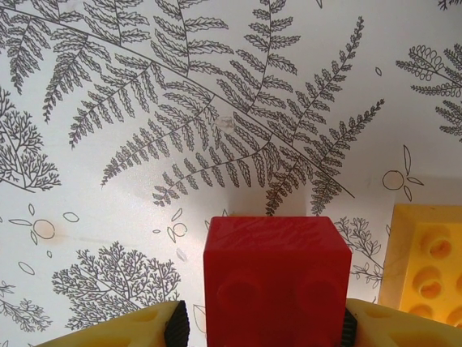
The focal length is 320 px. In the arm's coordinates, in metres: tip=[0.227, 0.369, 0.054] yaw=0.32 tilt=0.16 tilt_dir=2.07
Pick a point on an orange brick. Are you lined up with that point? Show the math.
Orange brick: pixel (438, 259)
Where the gripper would land: (260, 314)
Gap right in the picture ≈ 0.060 m
Gap up in the picture ≈ 0.007 m
Picture right, in the arm's axes = (cos(yaw), sin(yaw)) = (cos(0.32), sin(0.32)) = (0.949, 0.315)
Picture up, in the arm's axes = (-sin(yaw), cos(yaw)) = (-0.315, 0.949)
Move = gap right × picture right + gap up × picture up = 0.060 × (0.949, 0.315) + 0.007 × (-0.315, 0.949) = (0.055, 0.026) m
Goal = tip + move = (0.227, 0.369) + (0.055, 0.026) = (0.282, 0.395) m
Length of the move = √(0.055² + 0.026²) = 0.061 m
Lined up (within 0.02 m)? 0.061 ≥ 0.02, so no
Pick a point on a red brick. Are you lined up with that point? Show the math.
Red brick: pixel (277, 293)
Where the gripper would land: (260, 314)
Gap right in the picture ≈ 0.004 m
Gap up in the picture ≈ 0.015 m
Picture right, in the arm's axes = (cos(yaw), sin(yaw)) = (cos(0.32), sin(0.32)) = (0.949, 0.315)
Picture up, in the arm's axes = (-sin(yaw), cos(yaw)) = (-0.315, 0.949)
Move = gap right × picture right + gap up × picture up = 0.004 × (0.949, 0.315) + 0.015 × (-0.315, 0.949) = (-0.001, 0.015) m
Goal = tip + move = (0.227, 0.369) + (-0.001, 0.015) = (0.226, 0.384) m
Length of the move = √((-0.001)² + 0.015²) = 0.015 m
Lined up (within 0.02 m)? 0.015 < 0.02, so yes
